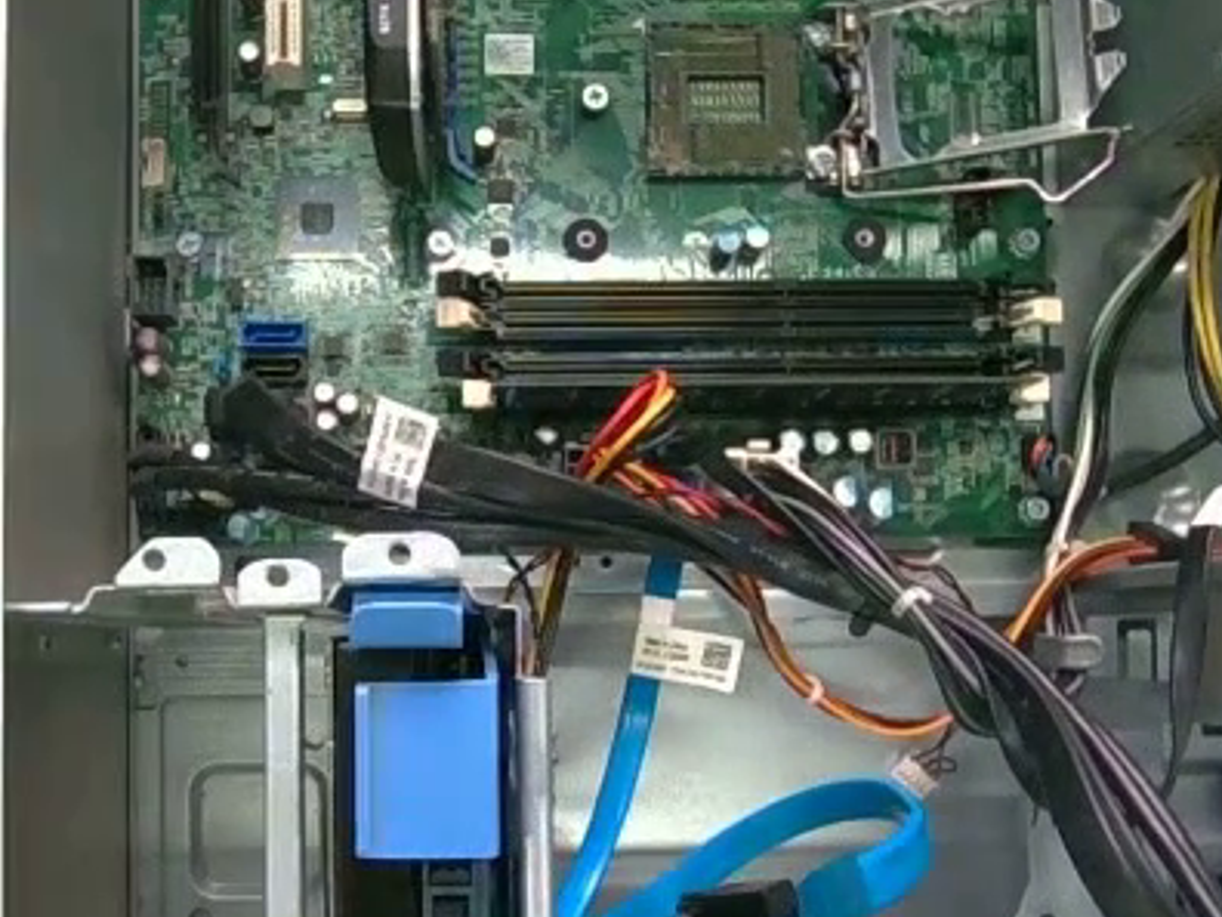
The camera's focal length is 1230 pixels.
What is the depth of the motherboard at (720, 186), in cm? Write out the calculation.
Actual size ~ 23.5 cm
Endpoints: (137, 186), (1038, 186)
Apparent size = 1038 - 137 = 901 px
Distance from the camera = focal length * actual size / apparent size = 1230 * 23.5 / 901 = 32.1 cm
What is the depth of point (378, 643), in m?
0.179
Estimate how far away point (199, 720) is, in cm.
33.5
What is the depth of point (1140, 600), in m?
0.287
